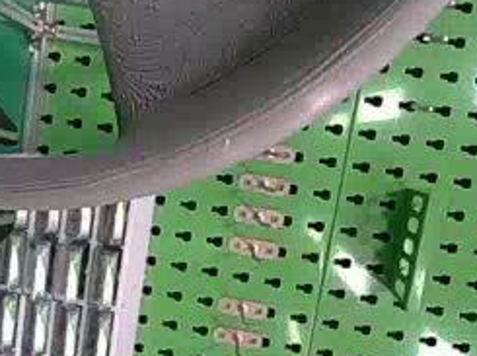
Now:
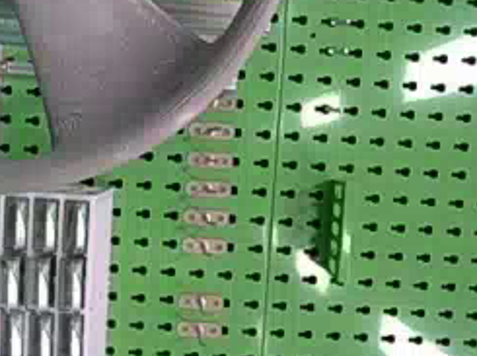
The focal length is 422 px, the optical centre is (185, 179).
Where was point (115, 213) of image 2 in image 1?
[159, 201]
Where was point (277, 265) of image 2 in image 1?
[333, 278]
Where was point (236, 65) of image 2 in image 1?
[405, 21]
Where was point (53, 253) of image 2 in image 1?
[87, 241]
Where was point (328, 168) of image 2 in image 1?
[405, 175]
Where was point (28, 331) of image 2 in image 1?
[53, 322]
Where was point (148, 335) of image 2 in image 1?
[181, 336]
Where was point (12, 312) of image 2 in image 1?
[38, 300]
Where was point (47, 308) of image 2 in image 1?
[76, 300]
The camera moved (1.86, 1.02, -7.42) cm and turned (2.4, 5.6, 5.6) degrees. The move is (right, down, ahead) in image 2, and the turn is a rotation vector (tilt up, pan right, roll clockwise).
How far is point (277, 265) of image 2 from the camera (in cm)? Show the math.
In image 1: (333, 278)
Lens distortion: small
Corrected for the turn = (333, 278) rotated by (-2.4, -5.6, -5.6) degrees = (299, 281)
Shift in x = 299 - 277 = 22 px
Pixels from centre = 299 - 185 = 114 px
Depth = (focal length × move right - pixels from centre × move ahead) / shift = (422 × 1.86 - 114 × (-7.42)) / 22 = (784.92 - (-845.88)) / 22 = 1630.8 / 22 = 74.1 cm
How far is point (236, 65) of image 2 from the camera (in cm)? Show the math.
In image 1: (405, 21)
Lens distortion: small
Corrected for the turn = (405, 21) rotated by (-2.4, -5.6, -5.6) degrees = (338, 30)
Shift in x = 338 - 236 = 102 px
Pixels from centre = 338 - 185 = 153 px
Depth = (focal length × move right - pixels from centre × move ahead) / shift = (422 × 1.86 - 153 × (-7.42)) / 102 = (784.92 - (-1135.26)) / 102 = 1920.18 / 102 = 18.8 cm
